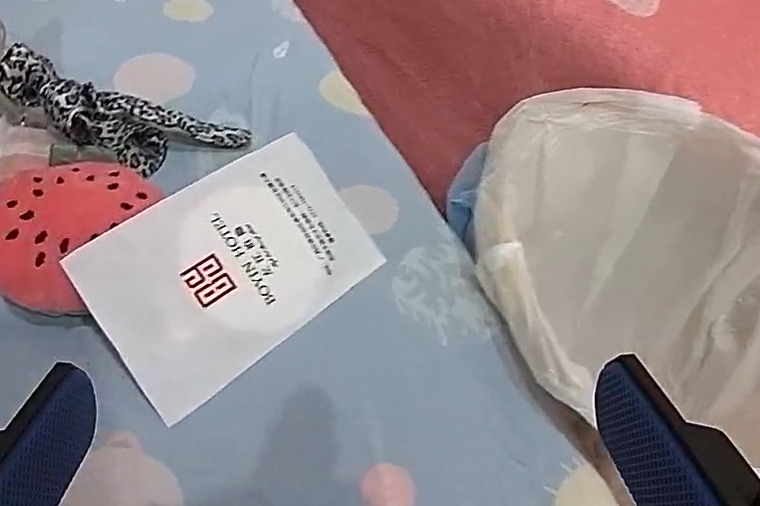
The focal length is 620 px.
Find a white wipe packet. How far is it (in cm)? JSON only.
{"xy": [203, 281], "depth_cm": 21.0}
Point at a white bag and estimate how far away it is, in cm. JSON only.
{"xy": [640, 226], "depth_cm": 37.6}
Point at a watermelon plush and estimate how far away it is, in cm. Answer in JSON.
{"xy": [43, 213], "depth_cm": 19.8}
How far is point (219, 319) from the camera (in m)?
0.21
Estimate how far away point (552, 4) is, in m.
0.39
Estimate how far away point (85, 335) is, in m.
0.21
